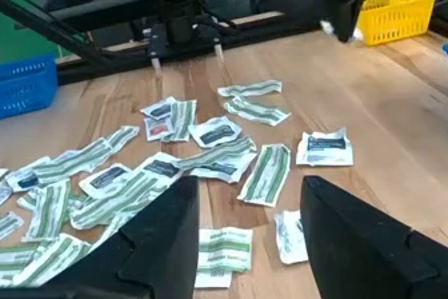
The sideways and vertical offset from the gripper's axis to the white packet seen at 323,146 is 3.7 inches right and 4.5 inches down.
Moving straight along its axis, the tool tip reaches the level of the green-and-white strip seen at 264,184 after 9.3 inches.
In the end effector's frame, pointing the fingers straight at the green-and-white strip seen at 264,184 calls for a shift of 1.3 inches right and 5.1 inches down.
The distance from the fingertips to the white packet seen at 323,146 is 12.5 inches.
